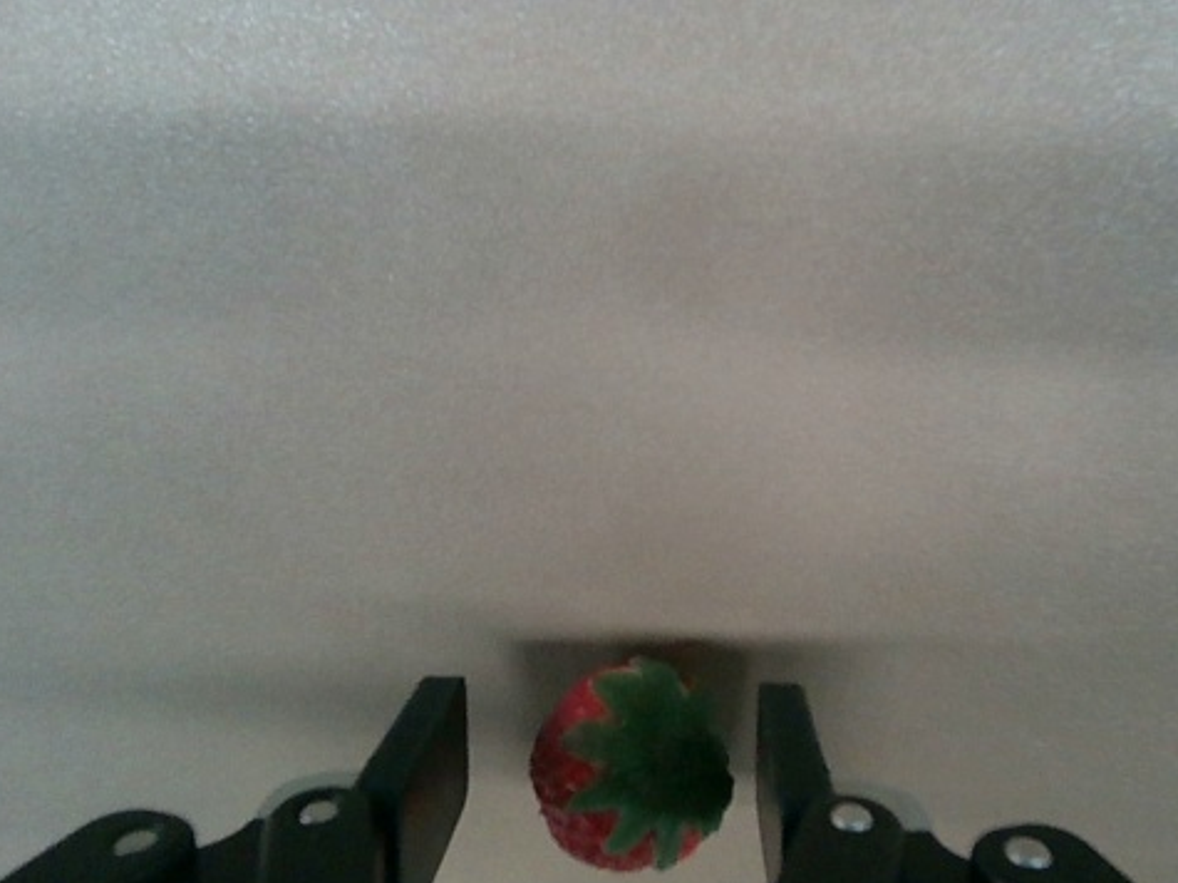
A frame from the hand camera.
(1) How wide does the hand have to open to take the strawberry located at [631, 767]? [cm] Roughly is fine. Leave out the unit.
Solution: 3
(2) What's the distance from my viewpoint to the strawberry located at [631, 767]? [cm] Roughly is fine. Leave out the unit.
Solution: 14
